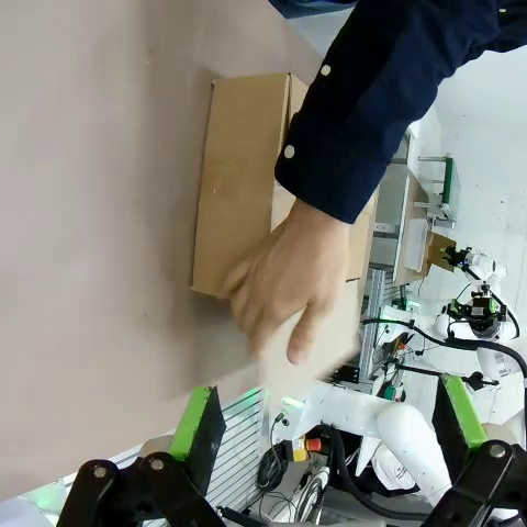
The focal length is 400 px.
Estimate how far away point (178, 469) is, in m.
0.09
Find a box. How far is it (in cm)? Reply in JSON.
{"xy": [244, 203], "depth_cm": 41.1}
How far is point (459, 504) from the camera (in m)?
0.07
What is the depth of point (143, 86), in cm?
33.7
